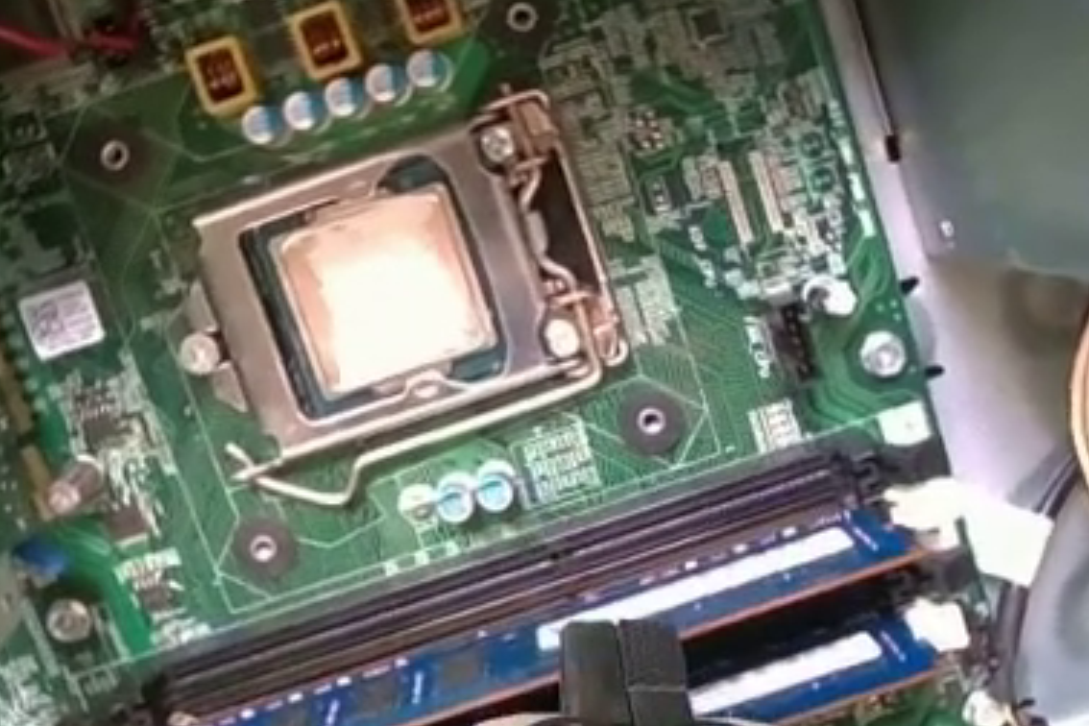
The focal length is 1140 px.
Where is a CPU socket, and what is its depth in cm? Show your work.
Position in the image: (399, 301)
Opposite edges: (214, 379), (592, 238)
Size in the image = √((592 - 214)² + (379 - 238)²) = 403 px
Real size ≈ 7.2 cm
Depth = focal length · real size / size in the image = 1140 · 7.2 / 403 = 20.4 cm
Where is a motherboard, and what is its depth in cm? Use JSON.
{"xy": [231, 171], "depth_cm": 19.9}
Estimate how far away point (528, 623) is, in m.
0.200
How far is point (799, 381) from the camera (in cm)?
20.4
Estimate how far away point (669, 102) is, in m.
0.199
